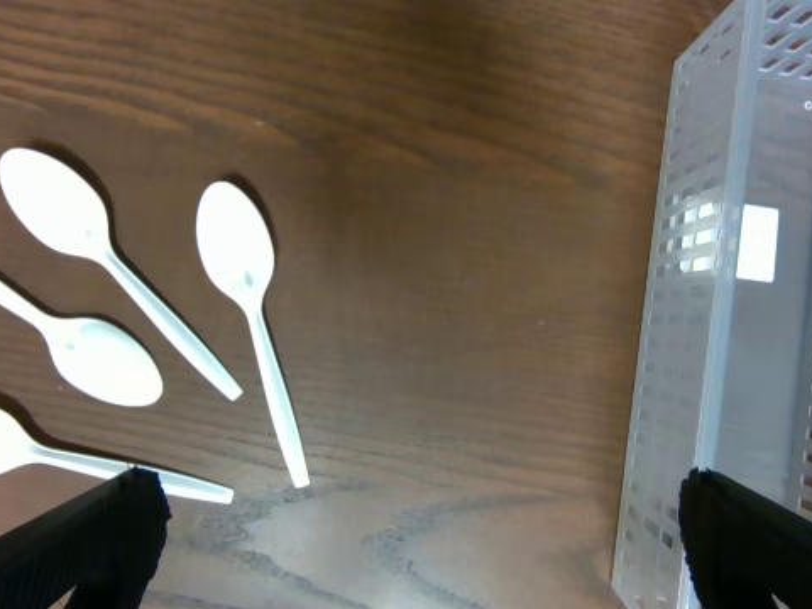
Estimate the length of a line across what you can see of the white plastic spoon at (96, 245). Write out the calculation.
True span ≈ 17.2 cm
Edge pixels: (5, 153), (240, 389)
Span in pixels = √((240 - 5)² + (389 - 153)²) = 333 px
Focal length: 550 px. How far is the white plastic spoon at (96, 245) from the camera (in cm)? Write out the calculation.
Depth = focal length · true span / span in pixels = 550 · 17.2 / 333 = 28.4 cm
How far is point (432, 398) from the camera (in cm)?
31.0
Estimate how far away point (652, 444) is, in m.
0.29
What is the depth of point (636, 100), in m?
0.33
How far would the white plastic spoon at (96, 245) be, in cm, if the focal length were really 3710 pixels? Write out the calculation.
Depth = focal length · true span / span in pixels = 3710 · 17.2 / 333 = 191.6 cm
